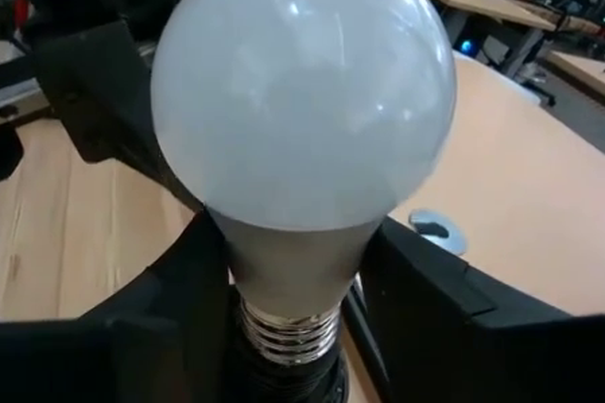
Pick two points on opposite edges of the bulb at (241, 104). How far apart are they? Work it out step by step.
Actual size: about 5.2 cm
Edge pixels: (157, 50), (397, 204)
Size in the image = sqrt((397 - 157)^2 + (204 - 50)^2) = 285 px
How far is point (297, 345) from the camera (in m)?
0.118
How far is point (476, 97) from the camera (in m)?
1.043
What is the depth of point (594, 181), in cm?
81.8
